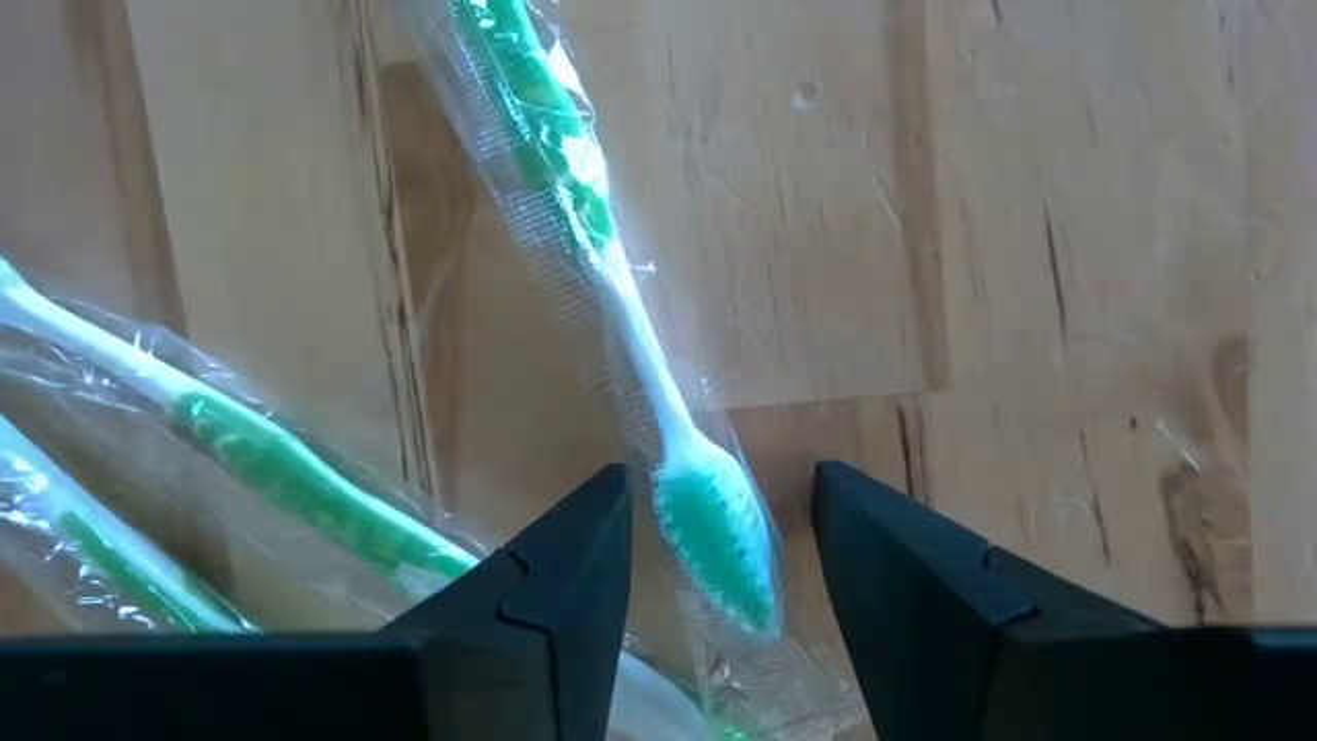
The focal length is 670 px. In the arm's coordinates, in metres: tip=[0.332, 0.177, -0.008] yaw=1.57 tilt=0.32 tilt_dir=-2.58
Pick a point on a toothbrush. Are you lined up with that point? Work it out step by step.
Toothbrush: at (710, 513)
Going straight down, the gripper lands at: (737, 482)
Offset right in the image: about -0.003 m
Offset up in the image: about -0.001 m
Image right, in the arm's axes = (cos(yaw), sin(yaw)) = (cos(1.57), sin(1.57)) = (0.001, 1.000)
Image up, in the arm's axes = (-sin(yaw), cos(yaw)) = (-1.000, 0.001)
Move = offset right * image right + offset up * image up = -0.003 * (0.001, 1.000) + (-0.001) * (-1.000, 0.001) = (0.001, -0.003) m
New position = tip + move = (0.332, 0.177) + (0.001, -0.003) = (0.333, 0.174) m
Distance to move = sqrt(0.001^2 + (-0.003)^2) = 0.003 m
Lined up (within 0.02 m)? 0.003 < 0.02, so yes
